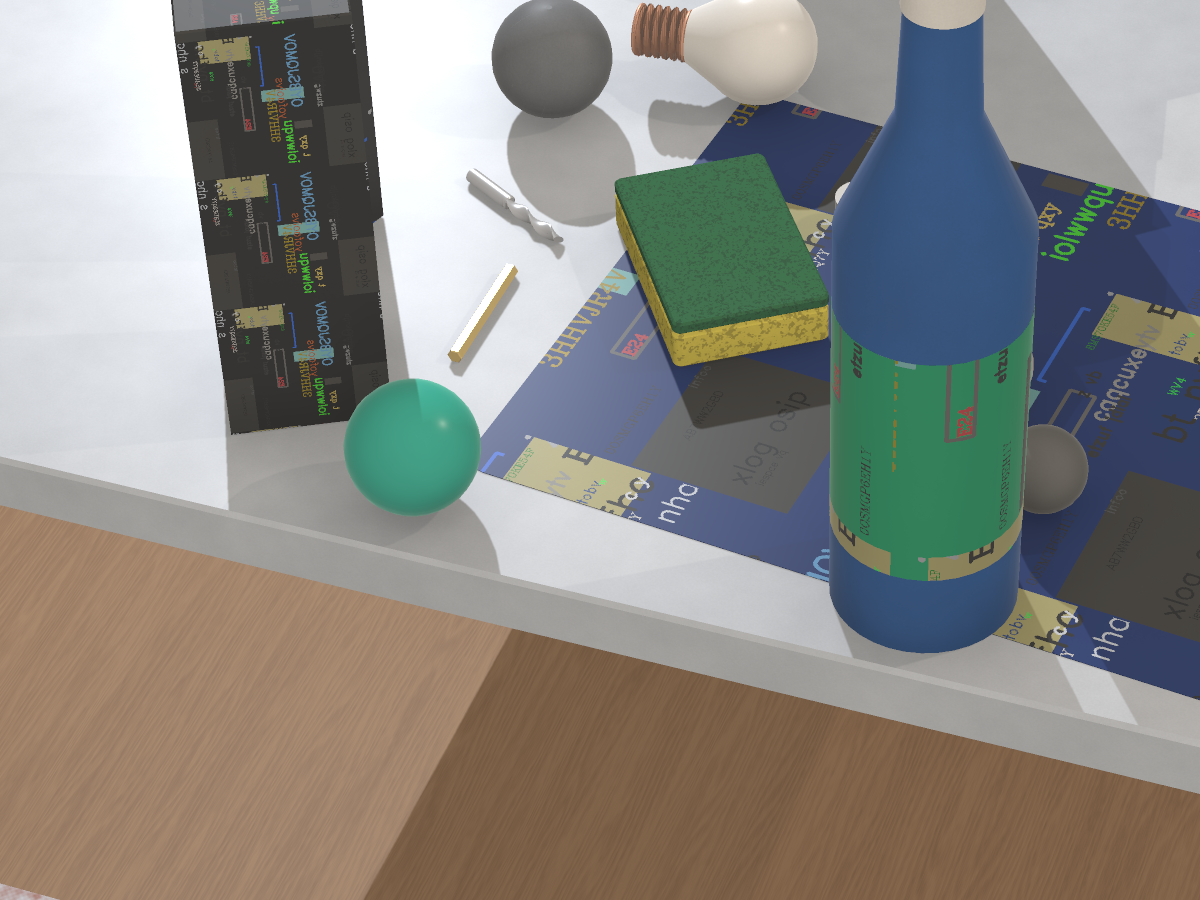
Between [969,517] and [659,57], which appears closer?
[969,517]

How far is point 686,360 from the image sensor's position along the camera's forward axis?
1535mm

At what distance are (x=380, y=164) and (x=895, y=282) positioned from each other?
43.2 cm

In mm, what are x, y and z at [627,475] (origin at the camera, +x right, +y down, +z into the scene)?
(12, 11, 1489)

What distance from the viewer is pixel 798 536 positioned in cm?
145.8

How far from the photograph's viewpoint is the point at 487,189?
162.9 cm

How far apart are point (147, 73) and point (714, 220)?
0.315 meters

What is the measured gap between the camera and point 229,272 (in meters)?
1.459

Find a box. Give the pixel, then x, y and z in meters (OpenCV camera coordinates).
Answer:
(283, 206), at (-0.128, -0.099, 1.440)

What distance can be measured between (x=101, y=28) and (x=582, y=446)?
396 mm

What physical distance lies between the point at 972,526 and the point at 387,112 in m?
0.446

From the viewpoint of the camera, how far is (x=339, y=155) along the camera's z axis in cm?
142.7

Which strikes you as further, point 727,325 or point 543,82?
point 543,82

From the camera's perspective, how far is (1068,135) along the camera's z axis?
165.2 centimetres

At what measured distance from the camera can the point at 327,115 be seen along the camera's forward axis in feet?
4.637

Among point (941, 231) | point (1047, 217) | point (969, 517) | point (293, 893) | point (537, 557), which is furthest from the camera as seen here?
point (293, 893)

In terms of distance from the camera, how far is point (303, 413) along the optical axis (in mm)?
1515

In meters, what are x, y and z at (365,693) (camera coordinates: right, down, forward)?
(-0.169, 0.176, 2.563)
